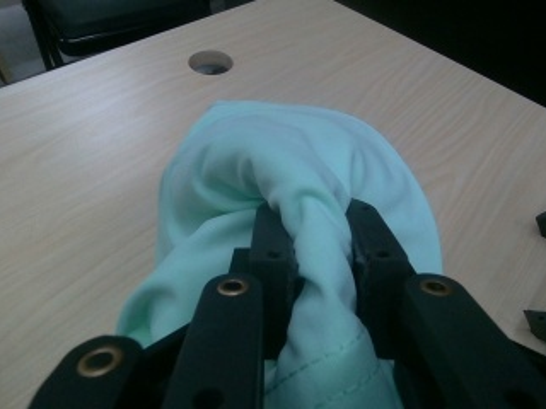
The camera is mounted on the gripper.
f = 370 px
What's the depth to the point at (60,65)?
around 89.4 centimeters
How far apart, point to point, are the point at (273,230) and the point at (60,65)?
around 101.7 centimeters
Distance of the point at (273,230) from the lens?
around 8.8 centimeters
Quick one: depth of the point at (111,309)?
around 23.4 centimeters
